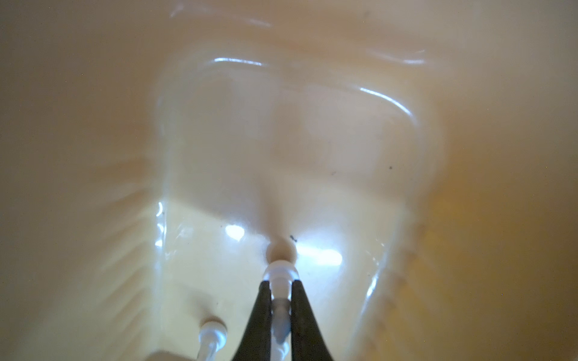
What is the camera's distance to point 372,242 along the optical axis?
0.115 metres

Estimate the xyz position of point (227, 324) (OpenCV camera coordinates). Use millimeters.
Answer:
(-36, 93, 136)

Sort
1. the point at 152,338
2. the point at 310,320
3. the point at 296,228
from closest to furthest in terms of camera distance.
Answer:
the point at 310,320 → the point at 296,228 → the point at 152,338

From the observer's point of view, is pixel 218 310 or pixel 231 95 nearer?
pixel 231 95

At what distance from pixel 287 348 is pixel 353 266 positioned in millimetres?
60

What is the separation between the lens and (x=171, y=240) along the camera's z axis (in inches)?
4.75

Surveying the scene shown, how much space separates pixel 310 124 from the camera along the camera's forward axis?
10.0 cm

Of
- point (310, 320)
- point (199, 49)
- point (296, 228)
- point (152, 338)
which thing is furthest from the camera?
point (152, 338)

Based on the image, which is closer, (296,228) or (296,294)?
(296,294)

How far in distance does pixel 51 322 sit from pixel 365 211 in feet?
0.463

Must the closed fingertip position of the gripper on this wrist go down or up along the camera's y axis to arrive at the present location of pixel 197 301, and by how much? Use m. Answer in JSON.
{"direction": "down", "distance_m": 0.025}

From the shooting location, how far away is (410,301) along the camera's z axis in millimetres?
107

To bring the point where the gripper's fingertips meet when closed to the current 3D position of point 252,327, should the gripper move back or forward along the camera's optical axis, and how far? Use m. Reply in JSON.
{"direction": "back", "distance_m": 0.027}

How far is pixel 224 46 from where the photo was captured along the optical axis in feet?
0.309

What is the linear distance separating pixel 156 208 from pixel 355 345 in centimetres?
15.1

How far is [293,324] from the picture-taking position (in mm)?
70

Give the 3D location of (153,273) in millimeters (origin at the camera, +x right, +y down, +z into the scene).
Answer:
(-79, 56, 124)

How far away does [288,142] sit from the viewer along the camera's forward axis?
0.338 ft

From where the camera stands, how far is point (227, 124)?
102mm

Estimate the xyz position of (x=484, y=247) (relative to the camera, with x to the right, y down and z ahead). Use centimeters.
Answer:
(8.4, 2.7, 8.3)

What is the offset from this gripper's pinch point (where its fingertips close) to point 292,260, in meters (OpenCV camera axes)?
(0.007, -0.004, 0.026)

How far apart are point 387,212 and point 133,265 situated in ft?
0.465

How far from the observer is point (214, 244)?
120 millimetres

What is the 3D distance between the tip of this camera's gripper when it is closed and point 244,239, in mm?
36

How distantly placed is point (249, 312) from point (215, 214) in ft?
0.220

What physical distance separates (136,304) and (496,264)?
181 mm

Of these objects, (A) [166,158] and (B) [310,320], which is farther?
(A) [166,158]
